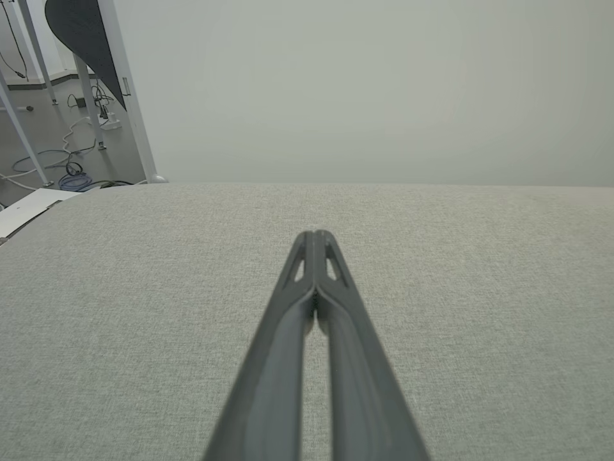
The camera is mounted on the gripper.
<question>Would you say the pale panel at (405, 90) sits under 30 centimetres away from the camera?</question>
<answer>No.</answer>
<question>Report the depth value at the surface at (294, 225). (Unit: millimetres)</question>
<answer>The surface at (294, 225) sits about 360 millimetres away.</answer>
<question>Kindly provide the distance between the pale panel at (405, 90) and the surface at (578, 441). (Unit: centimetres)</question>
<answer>Around 57.8 centimetres.</answer>
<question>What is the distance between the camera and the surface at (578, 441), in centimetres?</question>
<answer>The depth is 19.3 centimetres.</answer>
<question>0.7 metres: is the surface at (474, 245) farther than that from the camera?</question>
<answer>No.</answer>
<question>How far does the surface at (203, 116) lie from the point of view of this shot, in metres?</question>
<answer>The surface at (203, 116) sits about 0.635 metres away.</answer>
